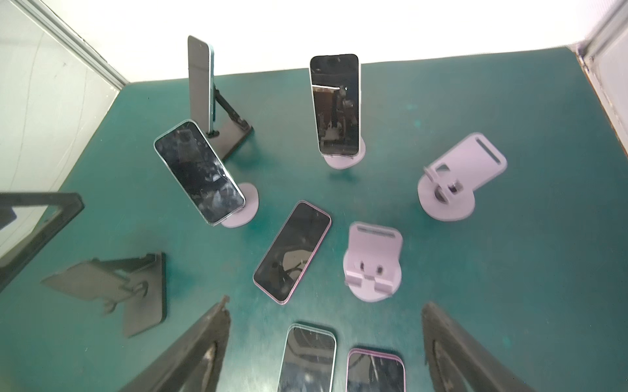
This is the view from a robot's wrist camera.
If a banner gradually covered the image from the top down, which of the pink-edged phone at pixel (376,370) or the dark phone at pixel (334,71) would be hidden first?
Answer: The dark phone.
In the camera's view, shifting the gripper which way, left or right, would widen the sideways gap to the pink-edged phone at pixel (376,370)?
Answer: Left.
